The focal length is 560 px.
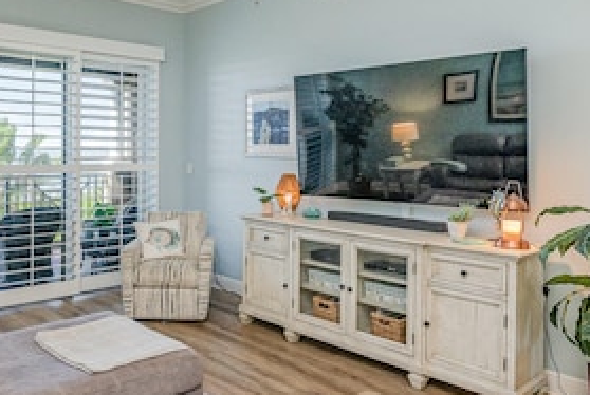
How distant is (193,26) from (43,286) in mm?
2918

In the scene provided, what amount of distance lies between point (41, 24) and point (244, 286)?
2.83 metres

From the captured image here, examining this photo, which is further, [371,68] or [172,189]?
[172,189]

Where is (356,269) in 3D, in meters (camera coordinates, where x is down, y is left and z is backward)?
(0.44, -0.36, -3.70)

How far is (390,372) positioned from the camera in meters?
3.61

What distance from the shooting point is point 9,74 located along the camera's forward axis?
14.1 ft

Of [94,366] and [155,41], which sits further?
[155,41]

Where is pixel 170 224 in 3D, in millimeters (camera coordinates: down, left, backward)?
(220, 1083, -4647)

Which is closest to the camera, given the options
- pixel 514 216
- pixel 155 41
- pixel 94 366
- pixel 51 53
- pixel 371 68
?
pixel 94 366

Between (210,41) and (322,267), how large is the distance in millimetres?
2689

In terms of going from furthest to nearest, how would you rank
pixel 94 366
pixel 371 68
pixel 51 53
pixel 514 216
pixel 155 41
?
pixel 155 41 > pixel 51 53 > pixel 371 68 > pixel 514 216 > pixel 94 366

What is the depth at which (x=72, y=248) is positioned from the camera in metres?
4.86

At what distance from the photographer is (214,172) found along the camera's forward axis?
544 cm

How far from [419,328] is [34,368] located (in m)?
2.09

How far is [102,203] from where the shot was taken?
507 centimetres

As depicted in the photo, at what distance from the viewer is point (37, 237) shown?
462cm

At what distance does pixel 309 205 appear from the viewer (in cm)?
455

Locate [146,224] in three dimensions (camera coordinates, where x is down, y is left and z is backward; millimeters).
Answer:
(219, 1264, -4573)

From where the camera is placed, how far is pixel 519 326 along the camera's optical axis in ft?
10.1

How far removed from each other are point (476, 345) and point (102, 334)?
1962 mm

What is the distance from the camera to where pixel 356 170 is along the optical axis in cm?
402

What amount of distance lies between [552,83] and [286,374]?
230 cm
